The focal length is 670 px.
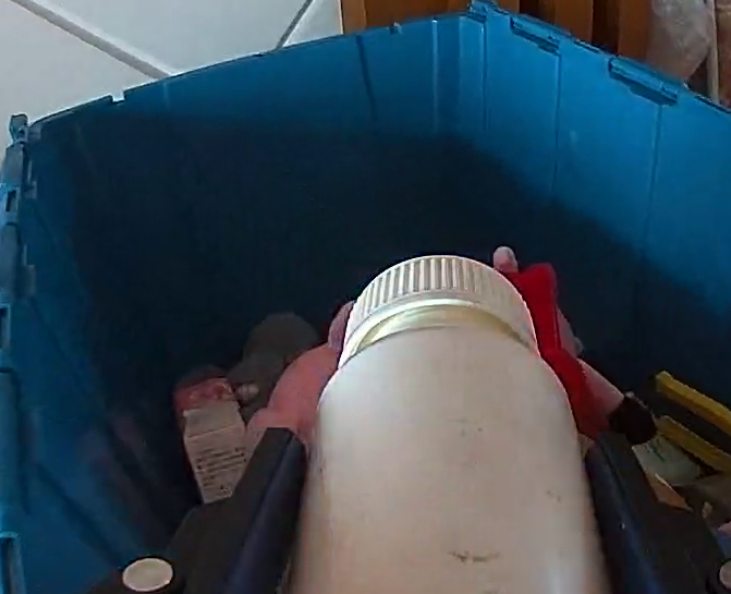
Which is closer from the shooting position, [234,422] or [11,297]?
[11,297]

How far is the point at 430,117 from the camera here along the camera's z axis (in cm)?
57.6

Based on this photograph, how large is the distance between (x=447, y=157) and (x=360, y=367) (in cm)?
50.3

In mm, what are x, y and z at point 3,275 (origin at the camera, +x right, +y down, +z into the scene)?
(-167, -9, 277)

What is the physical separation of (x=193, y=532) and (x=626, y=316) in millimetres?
419

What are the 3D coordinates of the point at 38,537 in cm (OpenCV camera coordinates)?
(-10.3, 7.4, 18.2)

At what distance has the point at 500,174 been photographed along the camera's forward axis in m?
0.555

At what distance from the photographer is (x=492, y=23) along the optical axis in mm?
511

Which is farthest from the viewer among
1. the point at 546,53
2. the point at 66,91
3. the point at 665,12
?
the point at 665,12

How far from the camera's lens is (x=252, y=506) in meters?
0.095

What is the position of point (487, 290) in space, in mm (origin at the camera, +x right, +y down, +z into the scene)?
(25, -1, 135)

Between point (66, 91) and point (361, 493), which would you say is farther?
point (66, 91)

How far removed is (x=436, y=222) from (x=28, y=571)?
1.676ft

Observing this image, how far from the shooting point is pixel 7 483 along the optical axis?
0.604ft

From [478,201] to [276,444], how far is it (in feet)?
1.662

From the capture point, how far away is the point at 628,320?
44.9 cm

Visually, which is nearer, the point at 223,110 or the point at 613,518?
the point at 613,518

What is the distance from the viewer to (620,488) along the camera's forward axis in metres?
0.096

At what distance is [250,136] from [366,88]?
105mm

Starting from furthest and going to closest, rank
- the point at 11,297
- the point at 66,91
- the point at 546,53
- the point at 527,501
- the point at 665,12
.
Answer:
the point at 665,12, the point at 66,91, the point at 546,53, the point at 11,297, the point at 527,501

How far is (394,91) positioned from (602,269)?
0.763ft

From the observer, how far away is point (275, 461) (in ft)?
0.351

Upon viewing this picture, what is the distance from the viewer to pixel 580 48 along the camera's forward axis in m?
0.430
